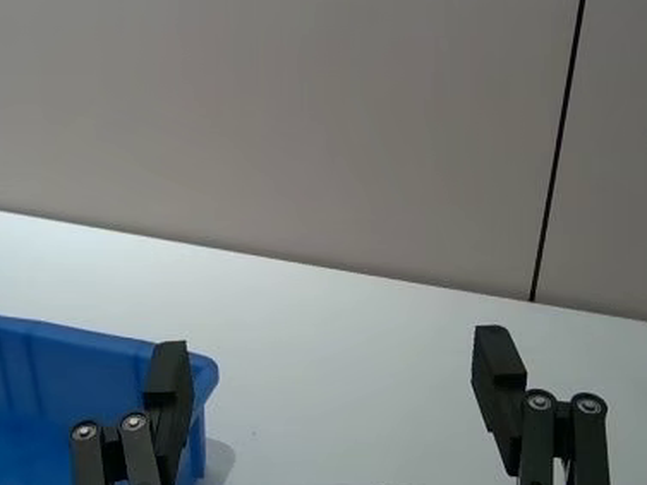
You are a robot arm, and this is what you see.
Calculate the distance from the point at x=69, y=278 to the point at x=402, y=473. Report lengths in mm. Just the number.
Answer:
345
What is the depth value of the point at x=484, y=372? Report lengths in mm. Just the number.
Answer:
160
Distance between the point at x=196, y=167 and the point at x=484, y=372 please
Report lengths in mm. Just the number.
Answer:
511
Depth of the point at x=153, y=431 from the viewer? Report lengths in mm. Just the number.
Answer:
144
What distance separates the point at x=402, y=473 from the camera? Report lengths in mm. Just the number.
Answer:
421
